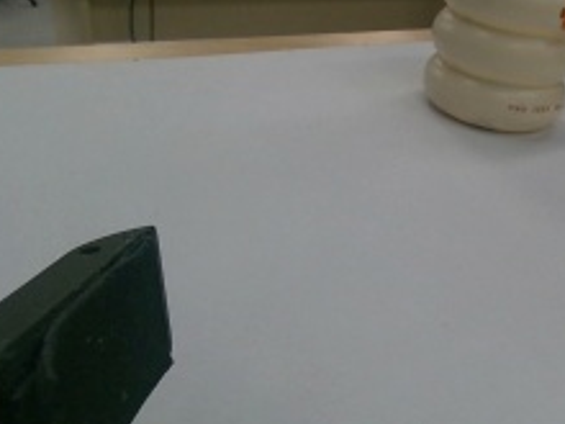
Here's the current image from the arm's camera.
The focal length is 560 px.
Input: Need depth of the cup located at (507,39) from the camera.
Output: Approx. 32.8cm
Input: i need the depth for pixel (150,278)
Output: Approx. 9.5cm
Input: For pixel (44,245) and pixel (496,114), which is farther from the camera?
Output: Pixel (496,114)
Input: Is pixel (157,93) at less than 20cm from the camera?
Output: No
